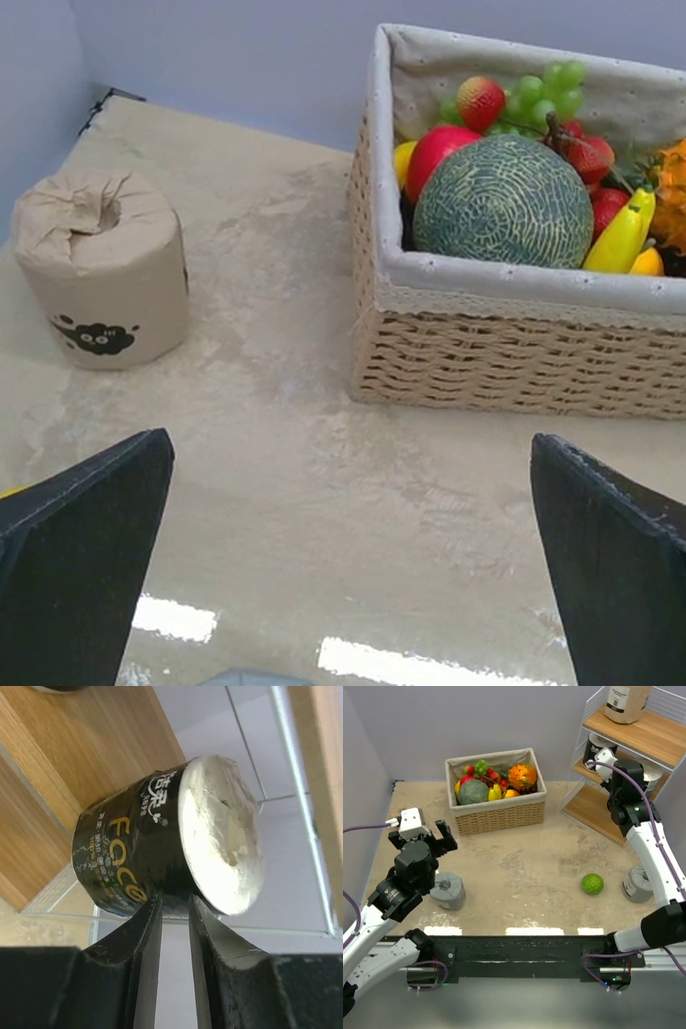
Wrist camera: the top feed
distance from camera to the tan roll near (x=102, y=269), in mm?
It's roughly 396 millimetres from the lens.
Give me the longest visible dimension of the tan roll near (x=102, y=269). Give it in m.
Somewhere around 0.146 metres.
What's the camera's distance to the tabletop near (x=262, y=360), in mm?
Roughly 508 millimetres.
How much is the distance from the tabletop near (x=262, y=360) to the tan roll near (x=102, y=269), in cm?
roughly 15.1 centimetres
